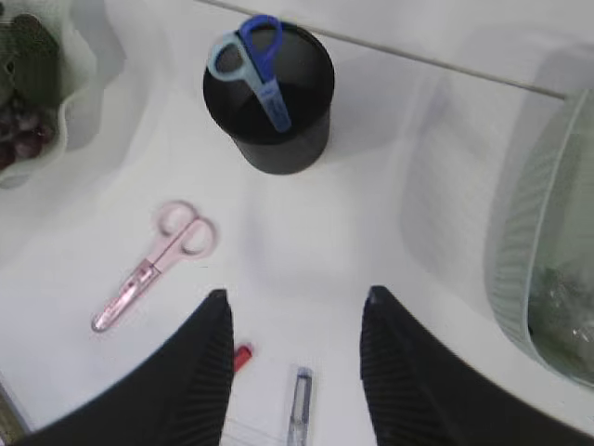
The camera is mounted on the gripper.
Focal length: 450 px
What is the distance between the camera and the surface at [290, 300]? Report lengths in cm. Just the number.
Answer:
36.5
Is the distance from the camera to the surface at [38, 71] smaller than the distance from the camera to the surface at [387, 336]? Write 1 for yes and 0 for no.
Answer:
0
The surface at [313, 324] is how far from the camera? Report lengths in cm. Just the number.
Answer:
36.1
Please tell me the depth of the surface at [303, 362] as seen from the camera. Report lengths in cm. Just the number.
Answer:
35.8
